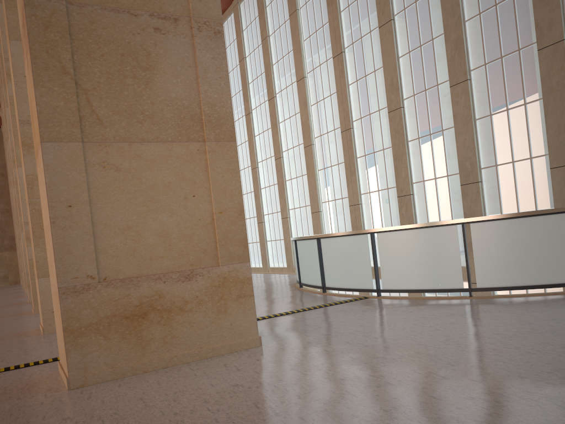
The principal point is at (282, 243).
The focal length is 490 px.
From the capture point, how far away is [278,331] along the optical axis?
31.1ft

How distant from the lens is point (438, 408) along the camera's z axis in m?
4.68

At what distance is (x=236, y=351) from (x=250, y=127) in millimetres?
24966

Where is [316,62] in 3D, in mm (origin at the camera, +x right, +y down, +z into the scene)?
(1701, -9084, 24469)

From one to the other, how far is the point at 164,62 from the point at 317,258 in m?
8.31

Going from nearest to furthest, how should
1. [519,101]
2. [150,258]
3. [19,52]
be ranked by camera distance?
1. [150,258]
2. [19,52]
3. [519,101]

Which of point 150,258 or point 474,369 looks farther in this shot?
point 150,258

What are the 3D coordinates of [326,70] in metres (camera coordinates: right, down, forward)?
(2.16, -8.42, 23.77)

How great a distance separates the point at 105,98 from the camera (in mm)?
7354

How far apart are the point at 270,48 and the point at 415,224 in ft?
66.4

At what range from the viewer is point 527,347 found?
21.1ft

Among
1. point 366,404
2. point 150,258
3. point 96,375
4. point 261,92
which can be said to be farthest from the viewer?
point 261,92

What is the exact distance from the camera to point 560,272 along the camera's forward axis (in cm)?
1011

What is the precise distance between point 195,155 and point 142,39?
1.96 meters

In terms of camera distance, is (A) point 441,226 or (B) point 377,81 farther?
(B) point 377,81

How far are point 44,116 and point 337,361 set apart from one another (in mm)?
5383

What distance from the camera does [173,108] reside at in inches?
309

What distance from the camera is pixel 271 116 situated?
94.3ft

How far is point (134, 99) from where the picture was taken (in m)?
7.57

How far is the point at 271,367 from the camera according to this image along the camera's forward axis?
6.89m

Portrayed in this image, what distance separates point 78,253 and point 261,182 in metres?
24.4

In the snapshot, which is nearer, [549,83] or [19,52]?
[19,52]

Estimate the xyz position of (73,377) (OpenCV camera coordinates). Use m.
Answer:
(-2.97, 1.89, 6.94)
